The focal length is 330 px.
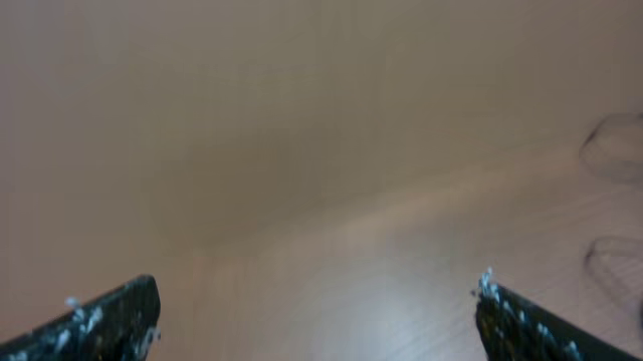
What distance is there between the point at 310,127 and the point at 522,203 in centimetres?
44.1

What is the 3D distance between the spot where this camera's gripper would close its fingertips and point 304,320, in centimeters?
48.5

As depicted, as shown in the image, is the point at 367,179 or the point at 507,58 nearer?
the point at 507,58

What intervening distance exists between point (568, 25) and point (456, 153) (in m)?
0.27

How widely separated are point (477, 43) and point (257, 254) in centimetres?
50.7

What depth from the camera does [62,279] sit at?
597mm

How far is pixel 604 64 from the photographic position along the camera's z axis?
1.934ft

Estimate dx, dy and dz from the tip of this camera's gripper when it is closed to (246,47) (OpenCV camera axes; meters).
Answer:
(-0.087, -0.188, 0.279)

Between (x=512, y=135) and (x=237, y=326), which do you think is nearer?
(x=237, y=326)

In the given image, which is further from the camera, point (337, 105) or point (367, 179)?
point (367, 179)

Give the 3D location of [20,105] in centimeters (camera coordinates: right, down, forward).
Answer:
(-32.5, -8.1, 34.7)

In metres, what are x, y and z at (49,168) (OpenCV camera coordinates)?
(-0.353, -0.016, 0.417)

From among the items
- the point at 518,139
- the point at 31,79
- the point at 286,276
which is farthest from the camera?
the point at 518,139

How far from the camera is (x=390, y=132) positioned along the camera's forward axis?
56.1cm

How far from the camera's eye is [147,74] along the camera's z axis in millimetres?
362

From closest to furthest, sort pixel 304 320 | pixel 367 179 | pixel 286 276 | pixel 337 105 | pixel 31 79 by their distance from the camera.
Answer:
pixel 31 79 < pixel 337 105 < pixel 304 320 < pixel 286 276 < pixel 367 179

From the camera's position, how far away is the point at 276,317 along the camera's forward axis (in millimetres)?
545

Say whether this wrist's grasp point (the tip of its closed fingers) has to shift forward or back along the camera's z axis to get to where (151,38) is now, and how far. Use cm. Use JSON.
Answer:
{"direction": "forward", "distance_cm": 24.0}

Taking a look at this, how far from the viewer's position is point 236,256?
0.62 m

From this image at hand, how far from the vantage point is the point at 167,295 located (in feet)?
1.93

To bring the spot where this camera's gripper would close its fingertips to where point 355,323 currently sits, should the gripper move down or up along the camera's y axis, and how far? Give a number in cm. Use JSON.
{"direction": "down", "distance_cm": 19.7}

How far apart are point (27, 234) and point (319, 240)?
1.517 ft

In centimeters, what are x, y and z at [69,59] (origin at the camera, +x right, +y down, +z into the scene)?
(-25.6, -12.4, 32.6)

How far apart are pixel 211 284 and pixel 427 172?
0.48 m

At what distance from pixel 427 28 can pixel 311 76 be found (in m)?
0.16

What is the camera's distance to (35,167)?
410 mm

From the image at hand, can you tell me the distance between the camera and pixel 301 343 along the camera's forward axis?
518 mm
